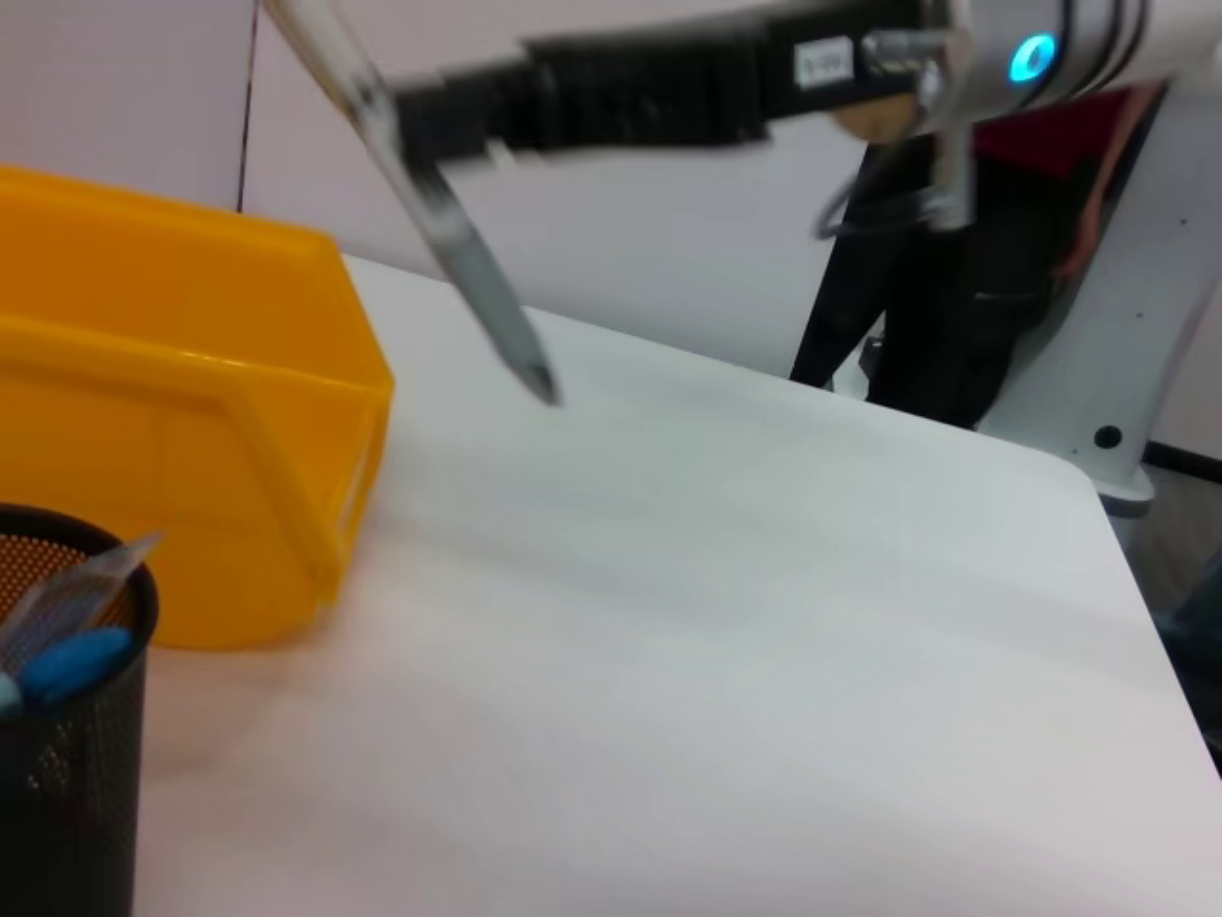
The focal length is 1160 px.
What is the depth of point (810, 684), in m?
0.487
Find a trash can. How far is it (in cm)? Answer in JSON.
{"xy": [172, 440], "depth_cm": 36.8}
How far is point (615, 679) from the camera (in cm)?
46.1
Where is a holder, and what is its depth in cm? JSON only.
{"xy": [67, 784], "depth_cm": 26.5}
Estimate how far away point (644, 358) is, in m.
0.757
